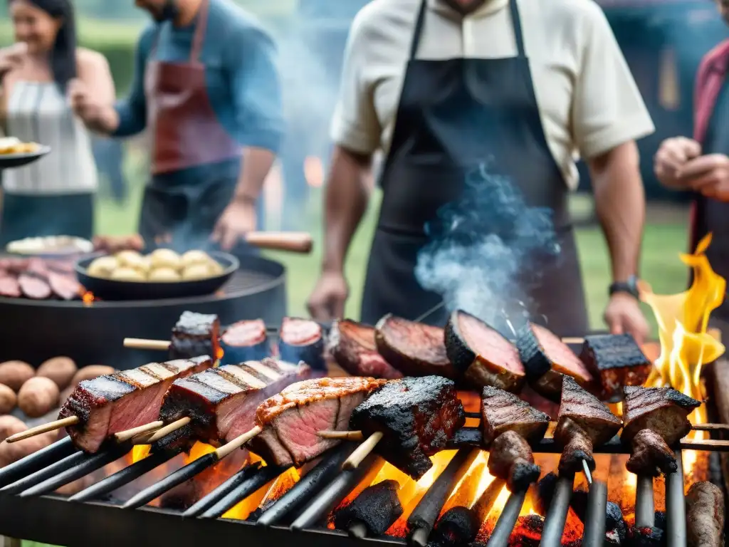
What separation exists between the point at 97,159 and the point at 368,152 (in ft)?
58.7

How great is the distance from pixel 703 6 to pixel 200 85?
378 inches

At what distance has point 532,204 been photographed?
3.57 metres

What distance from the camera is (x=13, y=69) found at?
17.7 feet

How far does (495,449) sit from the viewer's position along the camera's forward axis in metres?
1.98

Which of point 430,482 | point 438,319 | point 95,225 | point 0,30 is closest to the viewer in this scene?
point 430,482

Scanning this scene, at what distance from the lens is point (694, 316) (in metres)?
2.91

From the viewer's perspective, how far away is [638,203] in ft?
11.5

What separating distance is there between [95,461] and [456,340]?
116cm

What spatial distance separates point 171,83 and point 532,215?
304cm

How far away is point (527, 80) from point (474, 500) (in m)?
2.03

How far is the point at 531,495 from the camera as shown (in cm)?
229

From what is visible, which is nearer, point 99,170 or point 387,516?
point 387,516

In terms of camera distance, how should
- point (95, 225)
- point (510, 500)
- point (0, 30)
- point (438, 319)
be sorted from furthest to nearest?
point (0, 30), point (95, 225), point (438, 319), point (510, 500)

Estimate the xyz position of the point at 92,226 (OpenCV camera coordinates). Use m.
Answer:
(-2.44, -0.43, 6.55)

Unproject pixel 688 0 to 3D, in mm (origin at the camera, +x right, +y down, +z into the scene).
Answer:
(5545, -4679, 12484)

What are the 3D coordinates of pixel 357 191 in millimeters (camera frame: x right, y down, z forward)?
(-40, -440, 3936)

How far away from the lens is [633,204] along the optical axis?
11.4 feet

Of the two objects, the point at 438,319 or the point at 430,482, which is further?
the point at 438,319

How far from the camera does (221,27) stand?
17.1ft

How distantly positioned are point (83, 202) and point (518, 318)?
459 cm

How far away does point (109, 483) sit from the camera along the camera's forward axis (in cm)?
187

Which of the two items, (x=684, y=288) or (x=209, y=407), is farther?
(x=684, y=288)
